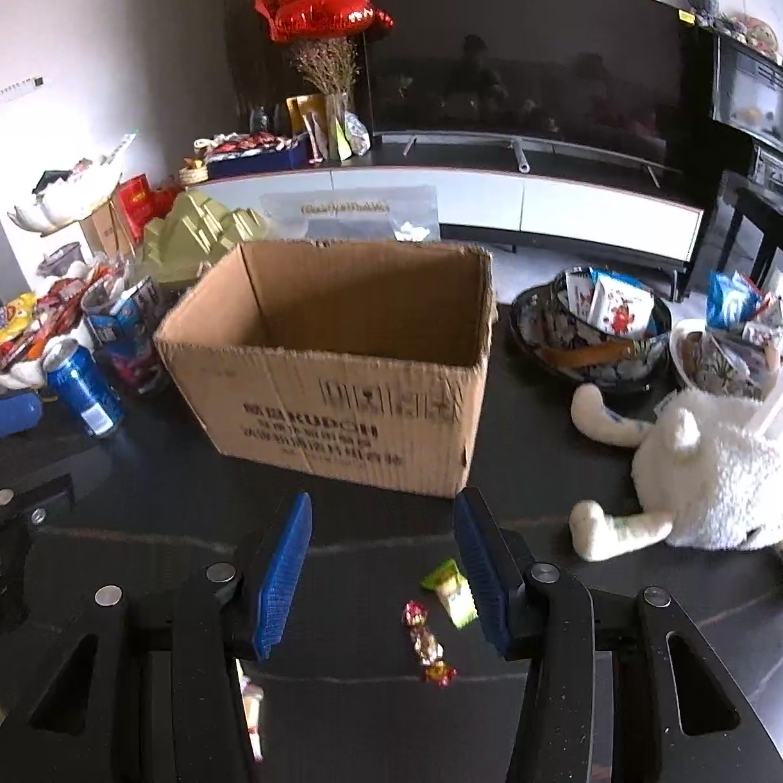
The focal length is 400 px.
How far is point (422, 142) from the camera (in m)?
1.36
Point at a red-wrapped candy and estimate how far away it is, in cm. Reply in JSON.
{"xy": [428, 642], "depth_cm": 22.4}
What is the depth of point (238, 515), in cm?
32.2
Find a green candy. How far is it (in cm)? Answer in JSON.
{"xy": [451, 591], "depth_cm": 25.5}
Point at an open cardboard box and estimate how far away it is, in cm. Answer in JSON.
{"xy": [338, 412], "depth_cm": 25.8}
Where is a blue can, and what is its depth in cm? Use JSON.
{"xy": [84, 392], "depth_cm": 35.0}
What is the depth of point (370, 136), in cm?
133.0
